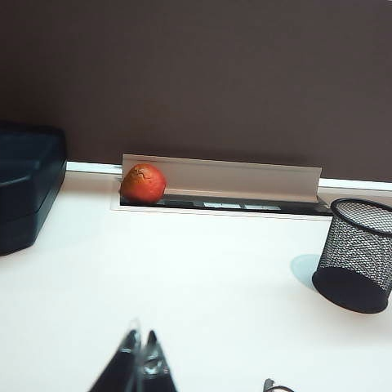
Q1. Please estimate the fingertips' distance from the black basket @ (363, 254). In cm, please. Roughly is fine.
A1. 35

